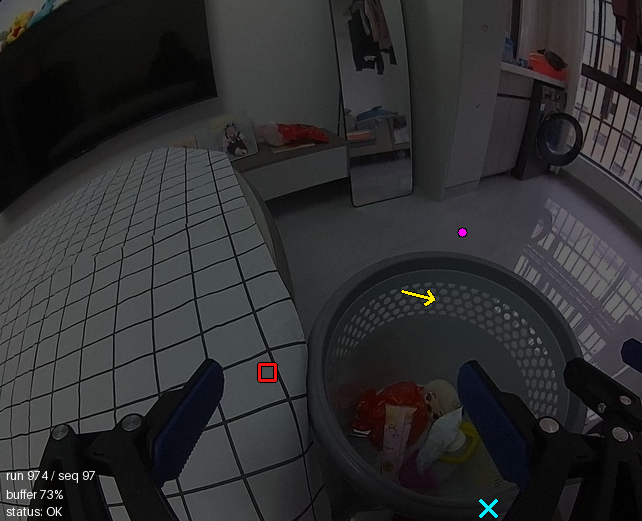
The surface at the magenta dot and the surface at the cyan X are 58.0 inches apart.
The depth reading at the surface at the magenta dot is 55.3 inches.
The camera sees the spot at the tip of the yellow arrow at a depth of 12.9 inches.
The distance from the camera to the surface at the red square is 7.3 inches.
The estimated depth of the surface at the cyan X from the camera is 4.4 inches.
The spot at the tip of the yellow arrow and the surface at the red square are 8.8 inches apart.
